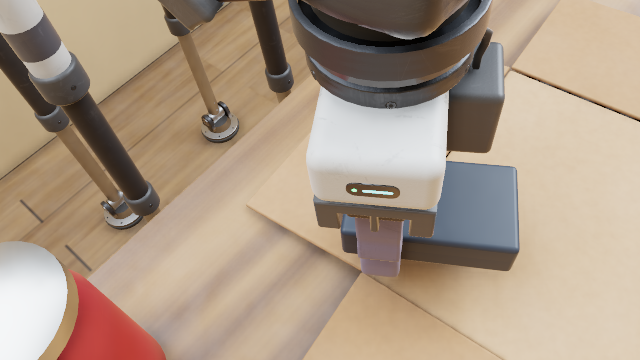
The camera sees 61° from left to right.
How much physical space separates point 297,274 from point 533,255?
0.478 ft

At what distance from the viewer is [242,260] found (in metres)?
0.358

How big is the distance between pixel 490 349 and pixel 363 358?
0.070m

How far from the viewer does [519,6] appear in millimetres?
467

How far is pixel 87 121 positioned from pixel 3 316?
523 mm

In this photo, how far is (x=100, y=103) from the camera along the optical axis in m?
1.486

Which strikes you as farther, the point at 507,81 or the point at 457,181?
the point at 507,81

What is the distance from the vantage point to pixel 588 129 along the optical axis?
373 mm

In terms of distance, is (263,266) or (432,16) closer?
(432,16)

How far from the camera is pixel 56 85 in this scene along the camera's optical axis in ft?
2.040

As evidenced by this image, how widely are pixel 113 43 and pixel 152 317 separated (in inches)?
49.11

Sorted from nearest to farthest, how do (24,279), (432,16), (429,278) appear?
(432,16), (24,279), (429,278)

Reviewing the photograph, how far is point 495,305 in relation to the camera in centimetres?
31.2

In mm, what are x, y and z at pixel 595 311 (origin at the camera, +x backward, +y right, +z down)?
(-305, 155, 74)

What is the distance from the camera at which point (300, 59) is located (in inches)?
59.28

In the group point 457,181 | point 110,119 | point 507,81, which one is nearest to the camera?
point 457,181

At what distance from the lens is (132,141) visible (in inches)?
55.09

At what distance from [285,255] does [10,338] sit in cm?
17.8

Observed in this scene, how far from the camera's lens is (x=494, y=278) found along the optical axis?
32.1cm

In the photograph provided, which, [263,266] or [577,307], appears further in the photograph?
[263,266]

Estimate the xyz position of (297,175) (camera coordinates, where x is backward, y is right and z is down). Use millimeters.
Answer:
(-385, -16, -3)

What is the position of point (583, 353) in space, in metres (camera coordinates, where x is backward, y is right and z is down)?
(-0.293, 0.142, 0.094)

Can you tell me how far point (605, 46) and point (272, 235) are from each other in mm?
288
